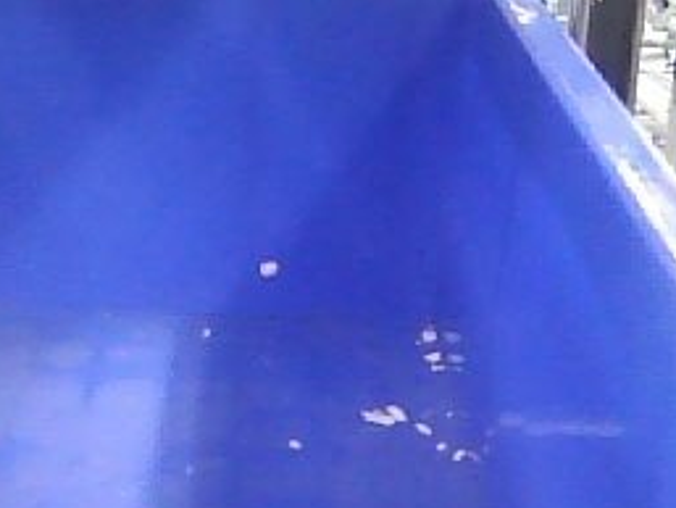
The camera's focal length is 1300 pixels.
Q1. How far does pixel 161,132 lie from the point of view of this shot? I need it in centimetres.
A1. 56.7 cm.

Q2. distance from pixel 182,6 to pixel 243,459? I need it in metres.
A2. 0.193 m.

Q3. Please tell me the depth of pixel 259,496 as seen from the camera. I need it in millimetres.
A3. 473 mm.

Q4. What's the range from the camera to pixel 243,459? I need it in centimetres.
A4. 49.3 cm.

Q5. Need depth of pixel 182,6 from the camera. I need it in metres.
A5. 0.549 m.

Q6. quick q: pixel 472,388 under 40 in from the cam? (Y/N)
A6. Y.

